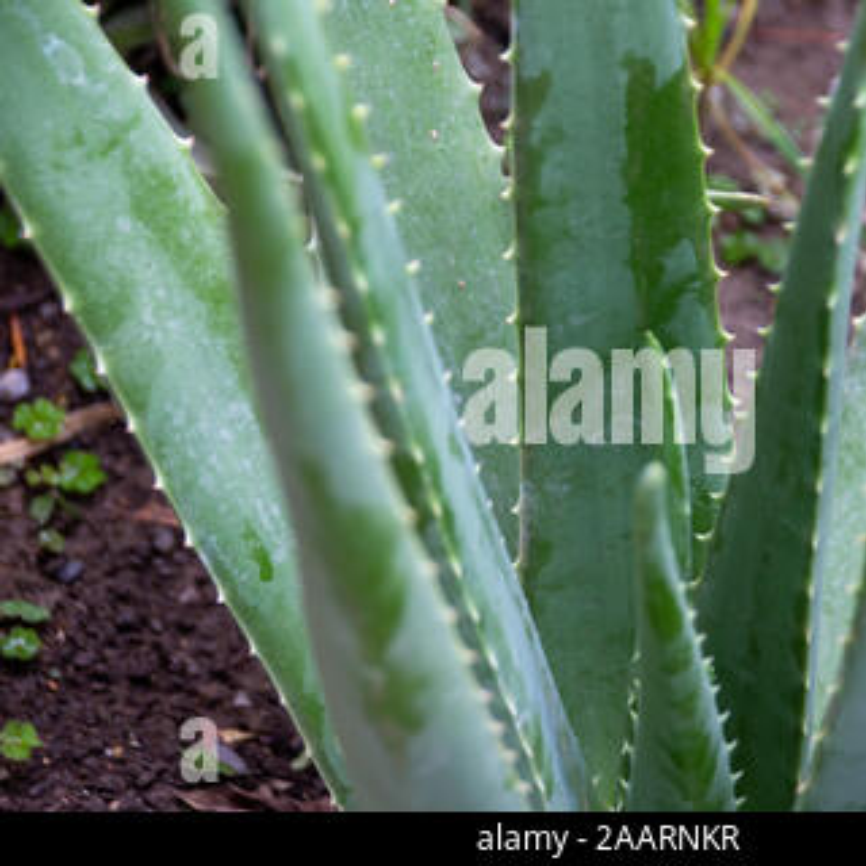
Tell me the distance between the surface at (x=212, y=545) and the curved leaf at (x=672, y=677).
Approximately 25 centimetres.
Which one is closer up, the surface at (x=220, y=529) or the curved leaf at (x=672, y=677)?
The curved leaf at (x=672, y=677).
depth from camera for the surface at (x=263, y=239)
Approximately 62 centimetres.
what is distance of the surface at (x=212, y=545) to the camera
Approximately 92 centimetres.
